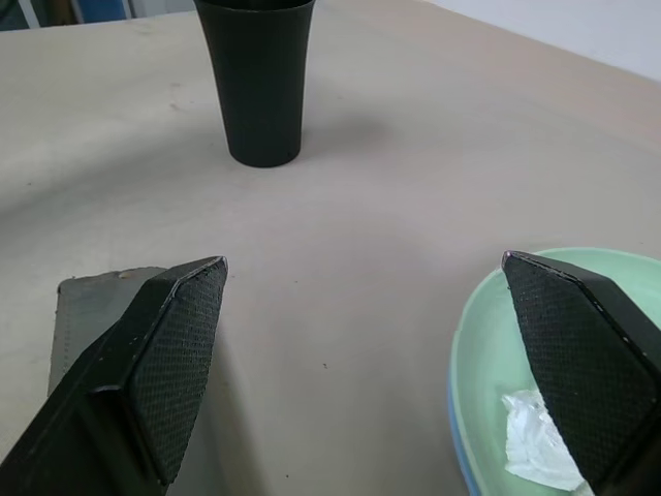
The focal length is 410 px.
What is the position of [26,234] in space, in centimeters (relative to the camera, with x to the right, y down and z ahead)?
(-18.8, -0.9, 25.4)

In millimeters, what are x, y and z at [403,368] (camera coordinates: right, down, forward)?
(38, 58, 196)

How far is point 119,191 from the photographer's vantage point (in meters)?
0.288

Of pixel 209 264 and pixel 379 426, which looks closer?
pixel 209 264

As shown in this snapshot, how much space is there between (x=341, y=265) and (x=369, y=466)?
11.3 centimetres

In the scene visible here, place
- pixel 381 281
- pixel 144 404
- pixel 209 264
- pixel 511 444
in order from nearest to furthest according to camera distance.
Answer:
pixel 144 404 → pixel 209 264 → pixel 511 444 → pixel 381 281

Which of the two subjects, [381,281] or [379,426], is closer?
[379,426]

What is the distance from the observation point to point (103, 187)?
29.1 centimetres

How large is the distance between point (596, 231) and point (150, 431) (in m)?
0.295

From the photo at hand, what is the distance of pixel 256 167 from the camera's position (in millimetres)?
315

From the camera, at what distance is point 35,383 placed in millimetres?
185

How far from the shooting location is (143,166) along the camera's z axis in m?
0.311

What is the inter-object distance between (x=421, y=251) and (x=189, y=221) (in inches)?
5.95

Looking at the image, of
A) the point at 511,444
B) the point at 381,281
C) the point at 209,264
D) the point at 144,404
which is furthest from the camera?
the point at 381,281

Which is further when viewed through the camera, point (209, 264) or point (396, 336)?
point (396, 336)

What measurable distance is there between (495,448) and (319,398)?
76 mm

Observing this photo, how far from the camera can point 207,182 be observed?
299 millimetres

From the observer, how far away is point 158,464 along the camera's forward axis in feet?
0.217

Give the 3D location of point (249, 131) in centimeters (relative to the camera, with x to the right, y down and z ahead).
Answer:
(-5.5, -8.5, 29.7)

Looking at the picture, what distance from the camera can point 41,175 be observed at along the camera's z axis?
0.300 m

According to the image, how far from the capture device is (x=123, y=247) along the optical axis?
0.248 metres

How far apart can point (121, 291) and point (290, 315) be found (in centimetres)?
8.3

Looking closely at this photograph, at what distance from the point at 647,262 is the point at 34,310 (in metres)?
0.327
